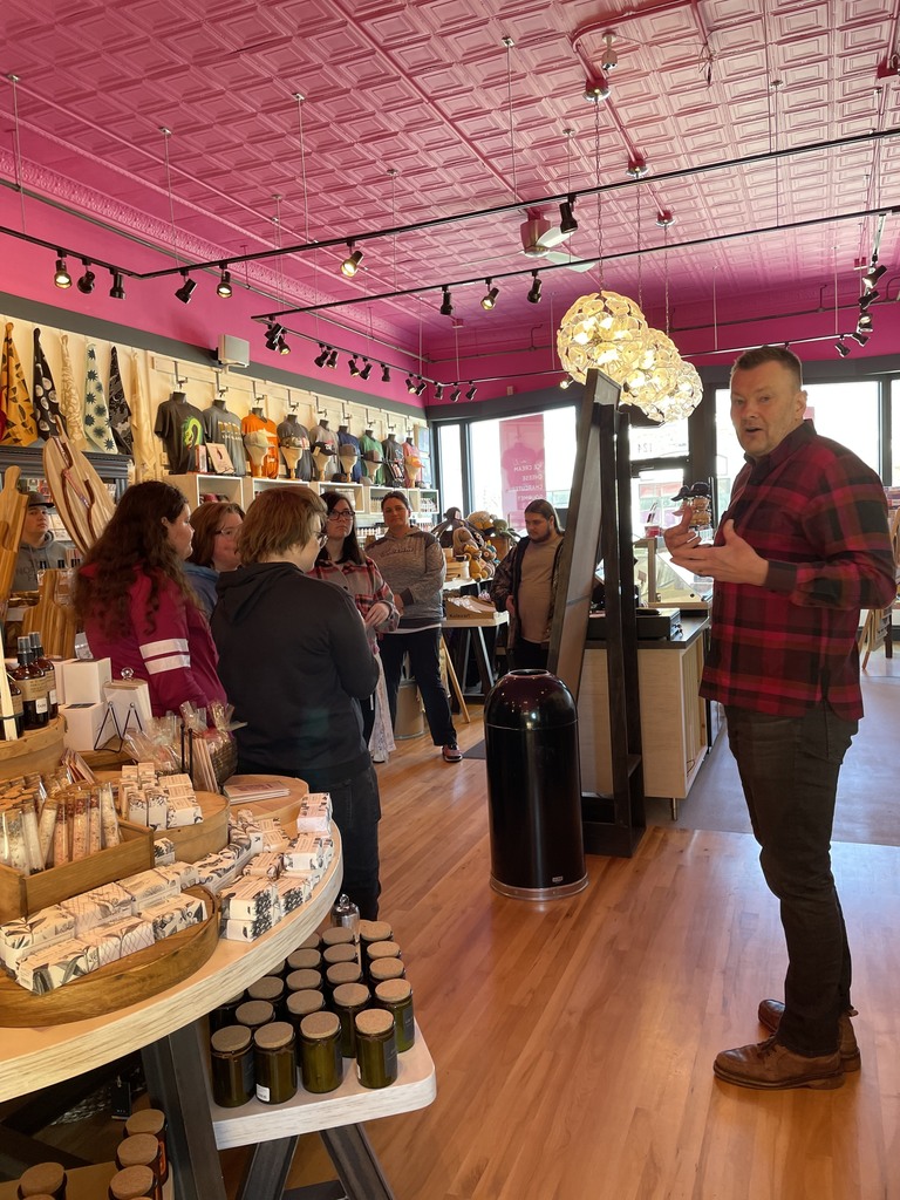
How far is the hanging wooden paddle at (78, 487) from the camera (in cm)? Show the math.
Opposite edges: (49, 438), (99, 538)
Physical span ≈ 31.7 cm
Apparent span = √((99 - 49)² + (538 - 438)²) = 112 px
Focal length ≈ 870 px
Distance from the camera = focal length · physical span / apparent span = 870 · 31.7 / 112 = 246.2 cm
